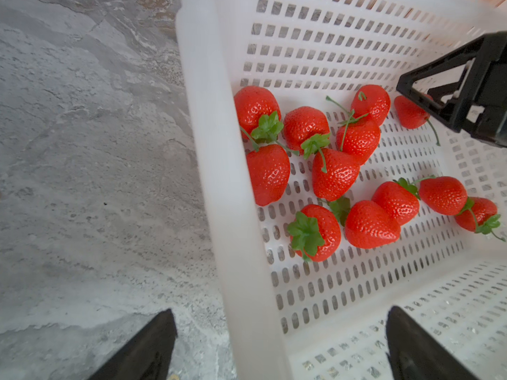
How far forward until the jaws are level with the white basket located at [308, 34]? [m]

It's 0.134 m.

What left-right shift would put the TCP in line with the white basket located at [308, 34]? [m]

It's 0.020 m to the right.

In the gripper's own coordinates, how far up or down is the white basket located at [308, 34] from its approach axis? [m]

You'd move 0.101 m up.

